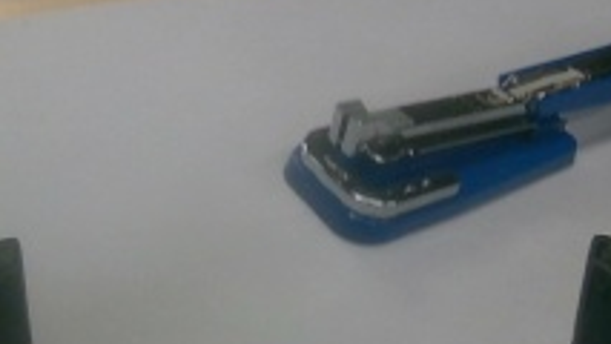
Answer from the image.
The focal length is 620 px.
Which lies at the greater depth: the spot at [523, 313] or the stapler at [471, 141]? The stapler at [471, 141] is further away.
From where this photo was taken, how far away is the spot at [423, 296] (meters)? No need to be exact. Looks like 0.22 meters.
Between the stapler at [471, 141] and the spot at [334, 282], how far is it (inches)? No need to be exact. approx 4 inches
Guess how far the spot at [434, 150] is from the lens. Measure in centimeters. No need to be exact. The spot at [434, 150] sits about 25 centimeters away.
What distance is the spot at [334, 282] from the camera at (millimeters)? About 216 millimeters from the camera.
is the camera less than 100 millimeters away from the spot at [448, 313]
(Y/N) N
